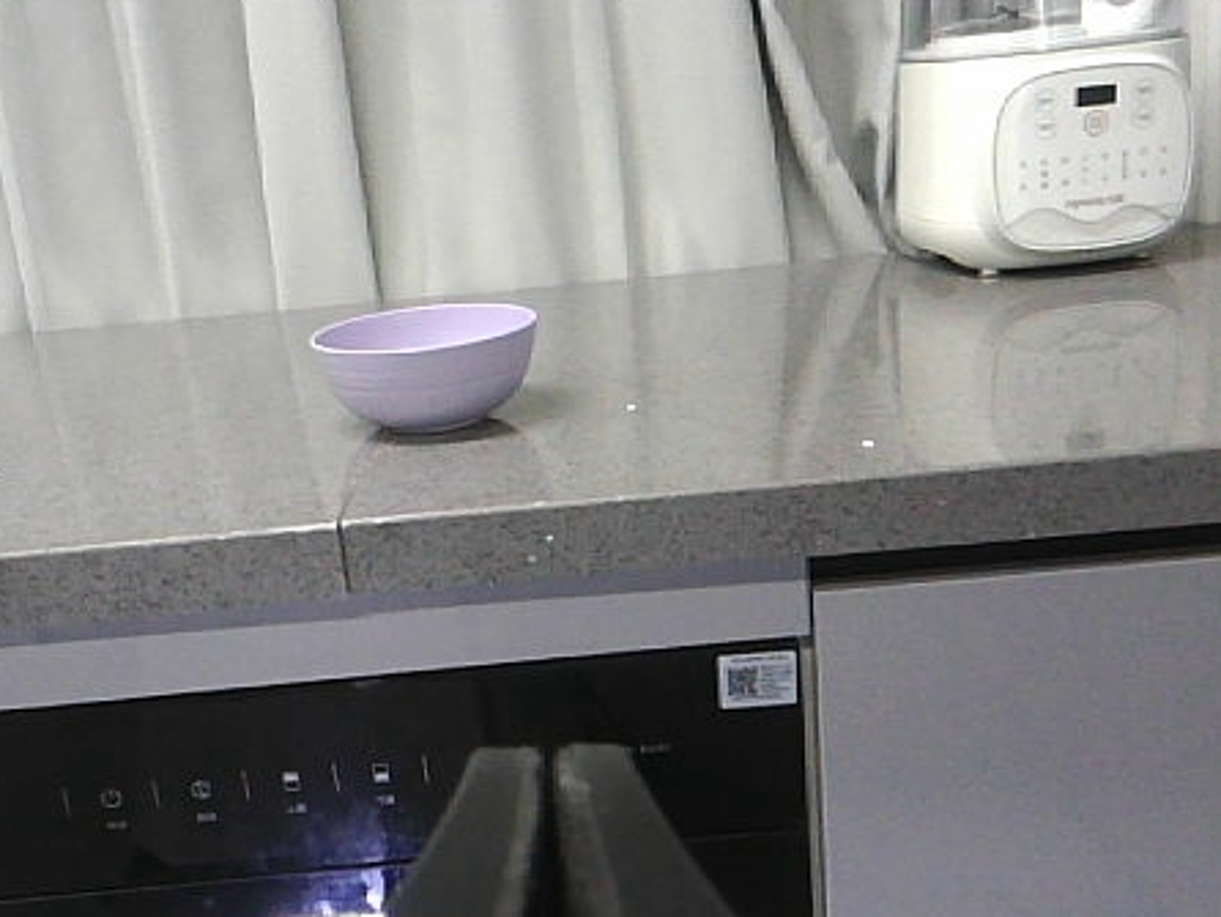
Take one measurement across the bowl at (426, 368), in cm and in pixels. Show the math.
Real span ~ 11.4 cm
Endpoints: (324, 368), (527, 368)
Span in pixels = 527 - 324 = 203 px
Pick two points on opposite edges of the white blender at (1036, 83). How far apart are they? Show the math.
Real span ~ 21.0 cm
Endpoints: (899, 83), (1186, 83)
Span in pixels = 1186 - 899 = 287 px
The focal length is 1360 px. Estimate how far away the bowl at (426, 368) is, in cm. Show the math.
Distance = focal length * real span / span in pixels = 1360 * 11.4 / 203 = 76.4 cm
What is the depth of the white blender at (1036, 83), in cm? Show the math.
Distance = focal length * real span / span in pixels = 1360 * 21.0 / 287 = 99.5 cm
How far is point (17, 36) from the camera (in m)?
1.191
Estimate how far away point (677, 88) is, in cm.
121.5
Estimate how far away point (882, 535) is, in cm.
65.3
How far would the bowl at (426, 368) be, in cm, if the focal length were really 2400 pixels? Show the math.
Distance = focal length * real span / span in pixels = 2400 * 11.4 / 203 = 134.8 cm
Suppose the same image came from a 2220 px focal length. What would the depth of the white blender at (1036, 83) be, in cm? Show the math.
Distance = focal length * real span / span in pixels = 2220 * 21.0 / 287 = 162.4 cm
